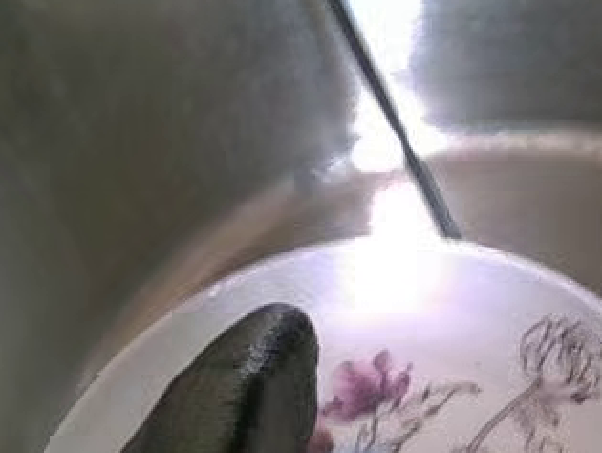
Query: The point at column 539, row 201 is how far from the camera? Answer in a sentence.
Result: The point at column 539, row 201 sits about 31.2 centimetres away.
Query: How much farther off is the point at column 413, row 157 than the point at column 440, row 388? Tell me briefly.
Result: 9.0 centimetres farther.
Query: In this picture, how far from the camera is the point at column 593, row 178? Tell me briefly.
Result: Roughly 30.9 centimetres from the viewpoint.
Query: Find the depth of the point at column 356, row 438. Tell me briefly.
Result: Roughly 23.3 centimetres.
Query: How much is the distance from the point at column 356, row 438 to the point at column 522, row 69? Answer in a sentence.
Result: It comes to 16.5 centimetres.
